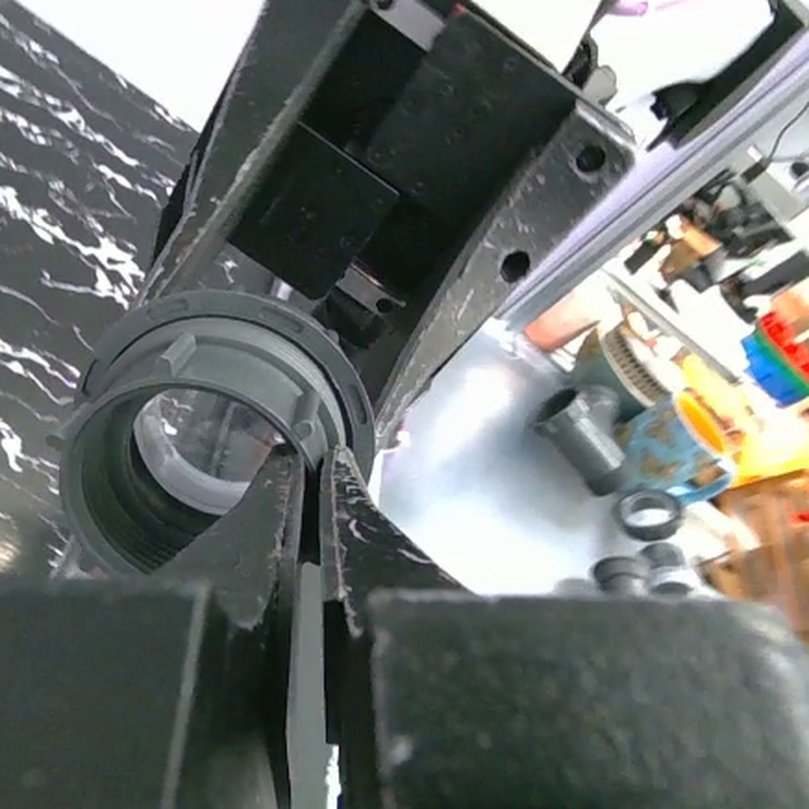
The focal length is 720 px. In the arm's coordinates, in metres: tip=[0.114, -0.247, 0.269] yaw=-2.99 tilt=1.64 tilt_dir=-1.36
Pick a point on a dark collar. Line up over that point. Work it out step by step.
Dark collar: at (215, 313)
Going straight down, the gripper lands at: (309, 465)
Gap right in the image ~ -0.027 m
Gap up in the image ~ 0.026 m
Image right, in the arm's axes = (cos(yaw), sin(yaw)) = (cos(-2.99), sin(-2.99)) = (-0.989, -0.151)
Image up, in the arm's axes = (-sin(yaw), cos(yaw)) = (0.151, -0.989)
Move = gap right * image right + gap up * image up = -0.027 * (-0.989, -0.151) + 0.026 * (0.151, -0.989) = (0.031, -0.022) m
New position = tip + move = (0.114, -0.247) + (0.031, -0.022) = (0.145, -0.269) m
Length of the move = sqrt(0.031**2 + (-0.022)**2) = 0.038 m
Lined up already (within 0.02 m)? 0.038 >= 0.02, so no
